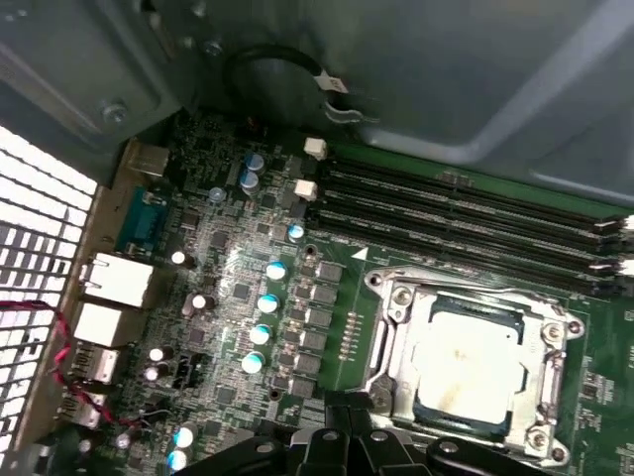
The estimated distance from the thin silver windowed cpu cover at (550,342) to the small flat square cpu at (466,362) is four centimetres.
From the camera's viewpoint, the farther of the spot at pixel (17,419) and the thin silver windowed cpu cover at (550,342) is the thin silver windowed cpu cover at (550,342).
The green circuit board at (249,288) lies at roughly eighteen centimetres from the camera.
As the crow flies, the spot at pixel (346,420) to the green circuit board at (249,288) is eight centimetres.
